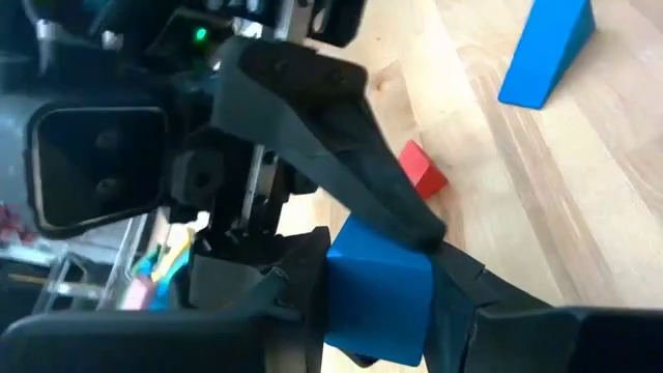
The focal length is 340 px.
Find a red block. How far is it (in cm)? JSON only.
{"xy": [427, 177], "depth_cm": 21.6}
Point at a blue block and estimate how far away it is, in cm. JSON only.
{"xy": [560, 26], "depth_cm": 19.3}
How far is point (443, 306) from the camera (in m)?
0.071
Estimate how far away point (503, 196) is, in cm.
19.6
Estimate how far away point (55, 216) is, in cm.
11.0
